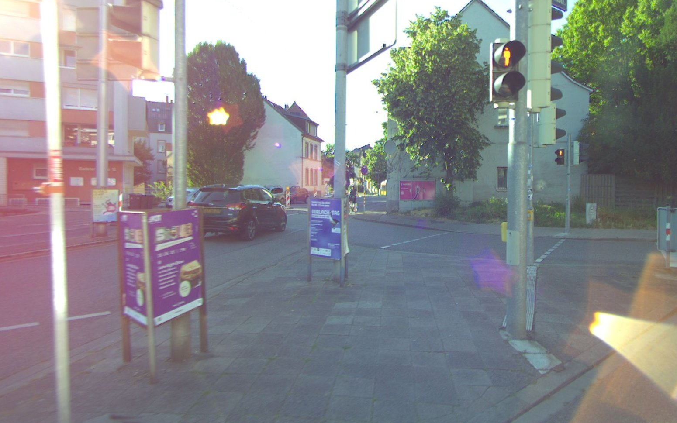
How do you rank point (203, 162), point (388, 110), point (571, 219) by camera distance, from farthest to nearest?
point (203, 162) → point (388, 110) → point (571, 219)

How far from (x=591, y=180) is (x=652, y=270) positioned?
1714cm

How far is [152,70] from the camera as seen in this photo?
3608 millimetres

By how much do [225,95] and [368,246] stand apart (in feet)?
118

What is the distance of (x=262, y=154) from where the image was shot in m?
52.1

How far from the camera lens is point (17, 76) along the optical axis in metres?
31.9

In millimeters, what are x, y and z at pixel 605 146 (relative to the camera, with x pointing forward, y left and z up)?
(21025, -13486, 3127)

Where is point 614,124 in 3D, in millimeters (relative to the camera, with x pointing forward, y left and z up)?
(20532, -13684, 4162)

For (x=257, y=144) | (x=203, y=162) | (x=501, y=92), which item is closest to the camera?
(x=501, y=92)

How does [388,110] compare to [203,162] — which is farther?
[203,162]

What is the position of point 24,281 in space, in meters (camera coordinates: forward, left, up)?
(7.02, 4.81, -1.03)

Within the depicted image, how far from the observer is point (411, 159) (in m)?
24.3

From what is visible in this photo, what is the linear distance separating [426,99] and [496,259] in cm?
985

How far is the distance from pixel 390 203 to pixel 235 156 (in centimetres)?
2554

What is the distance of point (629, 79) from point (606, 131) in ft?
15.0

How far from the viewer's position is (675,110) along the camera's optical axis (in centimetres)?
1757

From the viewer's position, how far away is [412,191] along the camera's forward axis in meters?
23.9

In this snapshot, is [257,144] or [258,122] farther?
[257,144]

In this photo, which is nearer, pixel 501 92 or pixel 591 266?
pixel 501 92

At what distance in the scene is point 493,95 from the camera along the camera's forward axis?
3995 mm

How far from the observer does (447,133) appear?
21.4m

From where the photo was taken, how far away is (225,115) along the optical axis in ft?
140

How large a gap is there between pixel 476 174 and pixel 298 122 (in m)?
36.7
